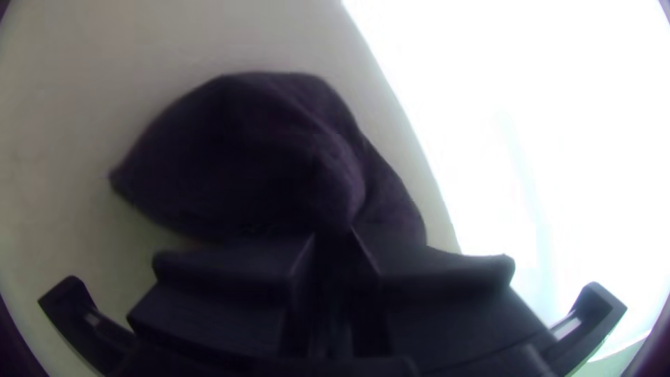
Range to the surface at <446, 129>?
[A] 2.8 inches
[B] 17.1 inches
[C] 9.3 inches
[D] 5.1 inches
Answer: [B]
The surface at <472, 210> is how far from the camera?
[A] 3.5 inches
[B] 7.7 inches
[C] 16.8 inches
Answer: [C]
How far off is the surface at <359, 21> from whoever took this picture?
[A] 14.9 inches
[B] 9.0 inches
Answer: [A]
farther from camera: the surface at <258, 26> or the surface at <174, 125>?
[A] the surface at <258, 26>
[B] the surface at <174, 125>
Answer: [A]
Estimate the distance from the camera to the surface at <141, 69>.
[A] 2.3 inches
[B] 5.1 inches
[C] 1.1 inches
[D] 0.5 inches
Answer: [B]
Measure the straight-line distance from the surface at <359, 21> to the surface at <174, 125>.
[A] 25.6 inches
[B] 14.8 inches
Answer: [B]
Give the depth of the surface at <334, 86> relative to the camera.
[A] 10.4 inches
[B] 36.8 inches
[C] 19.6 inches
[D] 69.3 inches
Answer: [A]
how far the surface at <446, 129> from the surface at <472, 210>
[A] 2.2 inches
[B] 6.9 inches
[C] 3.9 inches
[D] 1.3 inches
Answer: [B]
